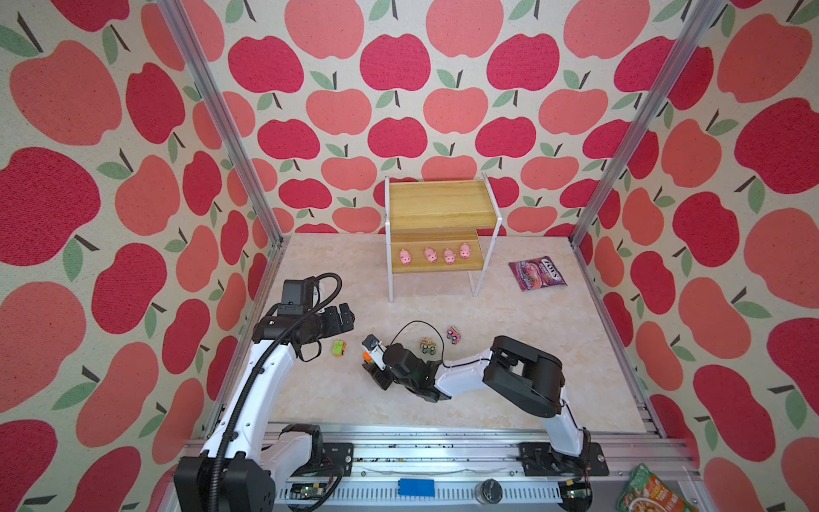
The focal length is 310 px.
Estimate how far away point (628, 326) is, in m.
0.962
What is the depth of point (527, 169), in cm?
105.0
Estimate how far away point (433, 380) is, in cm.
68.3
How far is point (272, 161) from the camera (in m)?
1.022
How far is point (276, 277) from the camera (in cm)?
112.4
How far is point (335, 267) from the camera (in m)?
1.144
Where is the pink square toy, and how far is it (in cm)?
(431, 256), 93.4 cm
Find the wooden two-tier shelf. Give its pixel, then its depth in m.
(433, 227), 0.800 m
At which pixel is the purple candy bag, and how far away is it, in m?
(530, 274), 1.087 m
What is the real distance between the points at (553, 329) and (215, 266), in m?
1.030
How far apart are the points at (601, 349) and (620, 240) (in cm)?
35.4
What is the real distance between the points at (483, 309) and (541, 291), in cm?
21.9
